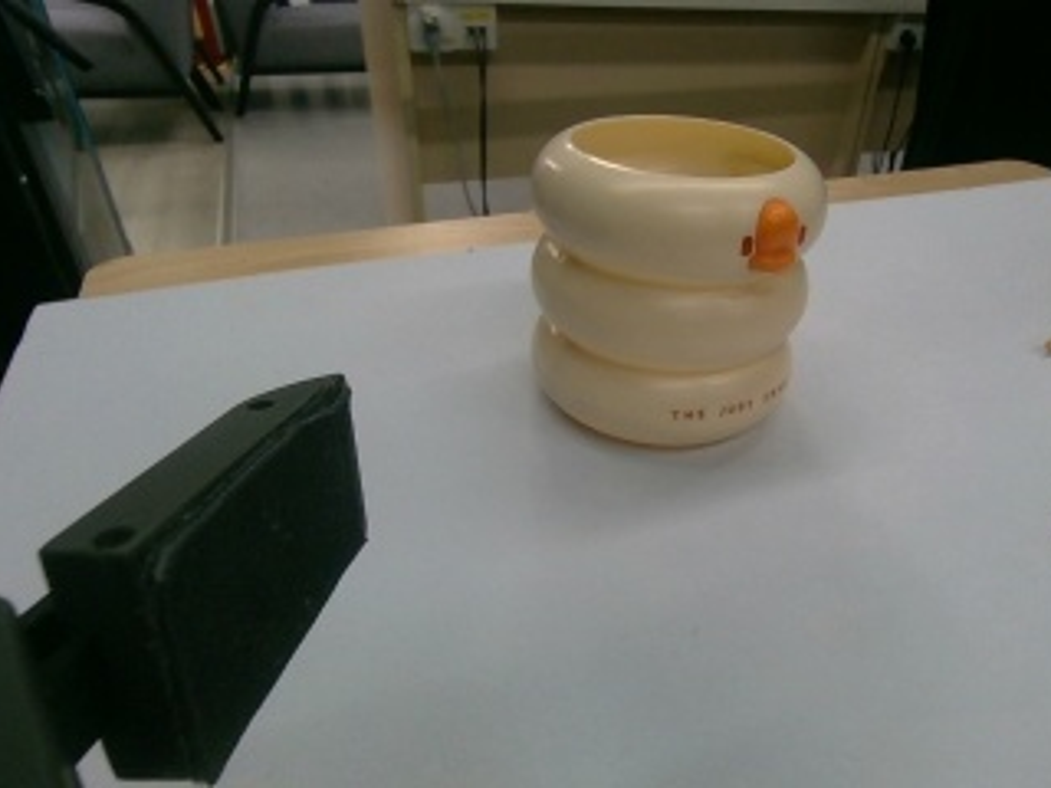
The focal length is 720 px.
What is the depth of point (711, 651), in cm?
19.7
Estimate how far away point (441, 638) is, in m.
0.195
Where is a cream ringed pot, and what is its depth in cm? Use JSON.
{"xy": [674, 270], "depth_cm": 22.3}
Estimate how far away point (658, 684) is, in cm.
18.8
